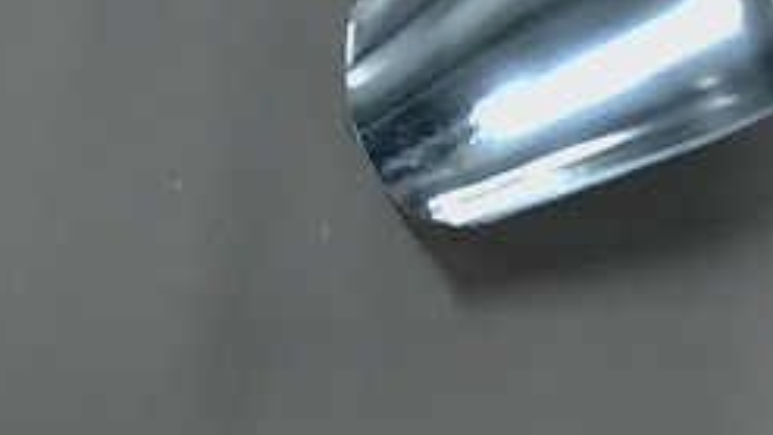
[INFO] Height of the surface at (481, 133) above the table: 20 mm
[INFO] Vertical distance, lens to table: 399 mm
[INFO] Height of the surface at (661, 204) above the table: 0 mm
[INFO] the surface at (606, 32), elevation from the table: 26 mm
